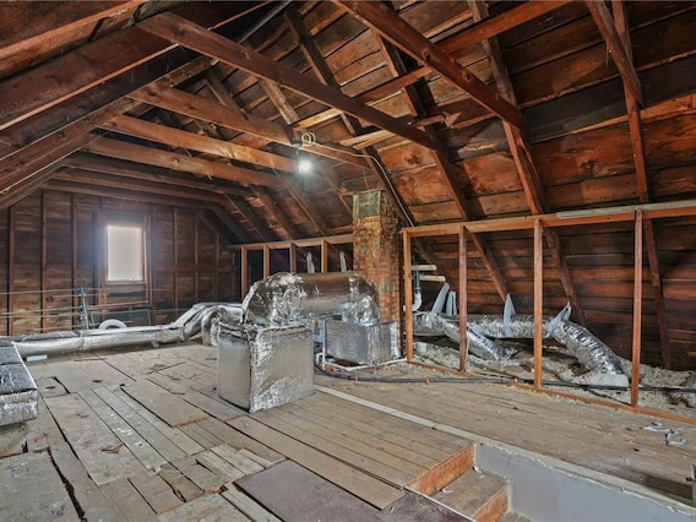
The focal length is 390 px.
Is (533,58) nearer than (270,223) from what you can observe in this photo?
Yes

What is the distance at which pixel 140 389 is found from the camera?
3.30m

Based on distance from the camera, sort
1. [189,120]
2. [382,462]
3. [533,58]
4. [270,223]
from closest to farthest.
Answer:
[382,462]
[533,58]
[189,120]
[270,223]

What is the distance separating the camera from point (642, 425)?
2652 millimetres

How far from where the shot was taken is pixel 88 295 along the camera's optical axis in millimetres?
5883

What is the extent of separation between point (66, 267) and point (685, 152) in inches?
288

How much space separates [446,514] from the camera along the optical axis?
169cm

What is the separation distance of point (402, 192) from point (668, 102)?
223cm

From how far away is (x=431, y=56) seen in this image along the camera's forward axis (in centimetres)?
217

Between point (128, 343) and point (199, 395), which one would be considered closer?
point (199, 395)

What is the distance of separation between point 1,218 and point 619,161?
23.7 ft

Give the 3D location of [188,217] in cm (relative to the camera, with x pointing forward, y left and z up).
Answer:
(702, 296, 80)

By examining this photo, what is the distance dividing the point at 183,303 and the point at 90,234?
6.21ft

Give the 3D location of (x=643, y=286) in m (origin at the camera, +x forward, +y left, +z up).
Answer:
(3.61, -2.66, -0.23)

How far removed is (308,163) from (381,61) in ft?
4.61

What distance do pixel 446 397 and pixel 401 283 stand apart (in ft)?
5.41

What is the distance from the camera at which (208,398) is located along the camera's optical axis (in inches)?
122

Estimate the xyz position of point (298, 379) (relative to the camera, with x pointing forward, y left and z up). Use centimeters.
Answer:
(310, 40, -95)

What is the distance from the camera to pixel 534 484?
2.10 m

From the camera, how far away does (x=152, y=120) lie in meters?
4.27

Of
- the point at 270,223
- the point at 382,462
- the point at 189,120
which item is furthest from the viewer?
the point at 270,223

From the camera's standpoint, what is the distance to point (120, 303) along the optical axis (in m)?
6.18

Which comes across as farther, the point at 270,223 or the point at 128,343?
the point at 270,223
